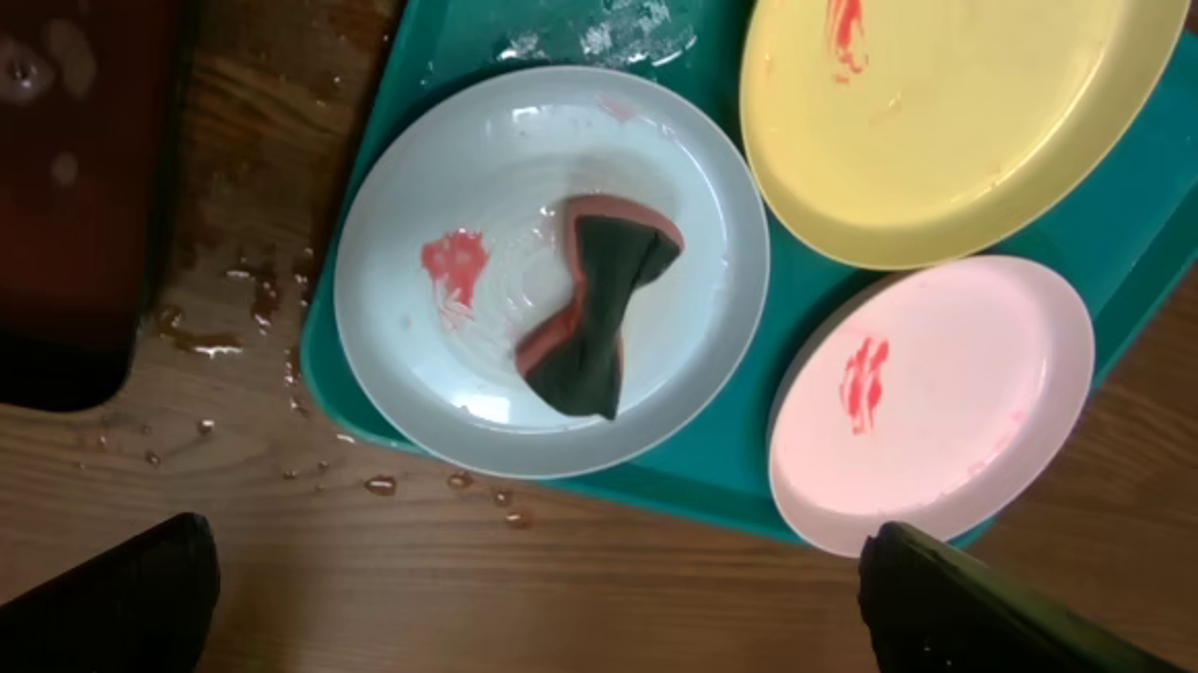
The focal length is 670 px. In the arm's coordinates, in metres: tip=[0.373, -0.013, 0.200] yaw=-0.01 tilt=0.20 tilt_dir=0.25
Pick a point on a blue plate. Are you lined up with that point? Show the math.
Blue plate: pixel (478, 188)
Where the gripper would land: (446, 207)
Gap right in the image ≈ 0.013 m
Gap up in the image ≈ 0.008 m
Image right, in the arm's axes = (cos(yaw), sin(yaw)) = (cos(-0.01), sin(-0.01)) = (1.000, -0.010)
Image up, in the arm's axes = (-sin(yaw), cos(yaw)) = (0.010, 1.000)
Move = gap right × image right + gap up × image up = 0.013 × (1.000, -0.010) + 0.008 × (0.010, 1.000) = (0.013, 0.008) m
New position = tip + move = (0.373, -0.013) + (0.013, 0.008) = (0.386, -0.005) m
Distance to move = √(0.013² + 0.008²) = 0.015 m
Lined up (within 0.02 m)? 0.015 < 0.02, so yes
